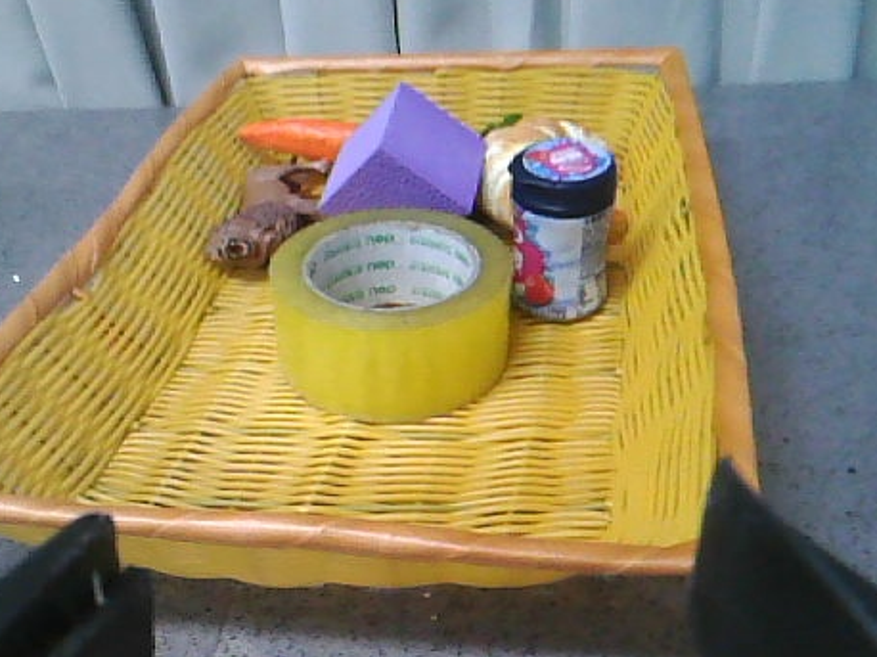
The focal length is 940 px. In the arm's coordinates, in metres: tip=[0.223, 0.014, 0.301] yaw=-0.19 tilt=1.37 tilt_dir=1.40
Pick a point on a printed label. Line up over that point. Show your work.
Printed label: pixel (563, 230)
Going straight down, the gripper lands: below the image
Offset right in the image ≈ 0.061 m
Offset up in the image ≈ 0.306 m
Image right, in the arm's axes = (cos(yaw), sin(yaw)) = (cos(-0.19), sin(-0.19)) = (0.982, -0.189)
Image up, in the arm's axes = (-sin(yaw), cos(yaw)) = (0.189, 0.982)
Move = offset right × image right + offset up × image up = 0.061 × (0.982, -0.189) + 0.306 × (0.189, 0.982) = (0.118, 0.289) m
Target = tip + move = (0.223, 0.014) + (0.118, 0.289) = (0.341, 0.303) m
Distance to move = √(0.118² + 0.289²) = 0.312 m
Lined up already (within 0.02 m)? 0.312 ≥ 0.02, so no
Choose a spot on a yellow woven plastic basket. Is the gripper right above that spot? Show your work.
Yellow woven plastic basket: pixel (269, 539)
Going straight down, the gripper lands: below the image
Offset right in the image ≈ -0.055 m
Offset up in the image ≈ 0.127 m
Image right, in the arm's axes = (cos(yaw), sin(yaw)) = (cos(-0.19), sin(-0.19)) = (0.982, -0.189)
Image up, in the arm's axes = (-sin(yaw), cos(yaw)) = (0.189, 0.982)
Move = offset right × image right + offset up × image up = -0.055 × (0.982, -0.189) + 0.127 × (0.189, 0.982) = (-0.030, 0.135) m
Target = tip + move = (0.223, 0.014) + (-0.030, 0.135) = (0.193, 0.149) m
Distance to move = √((-0.030)² + 0.135²) = 0.138 m
Lined up (within 0.02 m)? 0.138 ≥ 0.02, so no
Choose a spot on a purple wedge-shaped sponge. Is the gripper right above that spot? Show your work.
Purple wedge-shaped sponge: pixel (404, 152)
Going straight down, the gripper lands: below the image
Offset right in the image ≈ -0.010 m
Offset up in the image ≈ 0.363 m
Image right, in the arm's axes = (cos(yaw), sin(yaw)) = (cos(-0.19), sin(-0.19)) = (0.982, -0.189)
Image up, in the arm's axes = (-sin(yaw), cos(yaw)) = (0.189, 0.982)
Move = offset right × image right + offset up × image up = -0.010 × (0.982, -0.189) + 0.363 × (0.189, 0.982) = (0.059, 0.358) m
Target = tip + move = (0.223, 0.014) + (0.059, 0.358) = (0.282, 0.372) m
Distance to move = √(0.059² + 0.358²) = 0.363 m
Lined up (within 0.02 m)? 0.363 ≥ 0.02, so no
